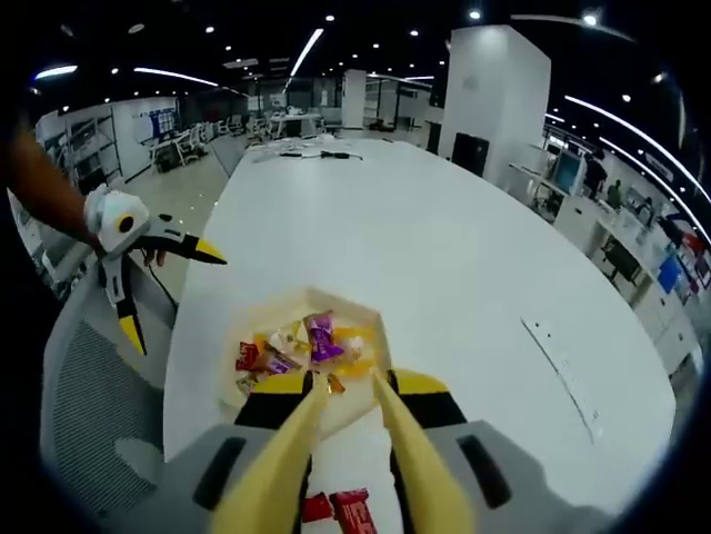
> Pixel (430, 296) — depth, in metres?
0.377 metres
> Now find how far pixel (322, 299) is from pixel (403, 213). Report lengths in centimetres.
38.7 centimetres
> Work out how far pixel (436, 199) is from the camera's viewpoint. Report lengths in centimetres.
70.7 centimetres
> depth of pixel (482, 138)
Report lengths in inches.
82.4 inches
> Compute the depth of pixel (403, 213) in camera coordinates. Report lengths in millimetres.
607 millimetres
